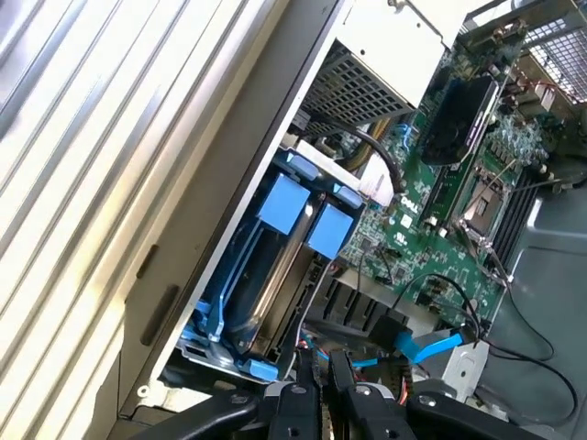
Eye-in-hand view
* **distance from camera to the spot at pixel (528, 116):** 0.46 m.
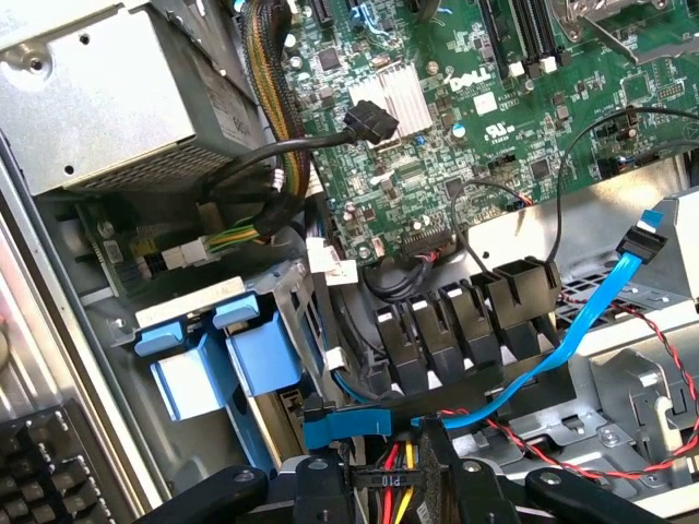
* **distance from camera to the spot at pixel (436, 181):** 0.29 m.
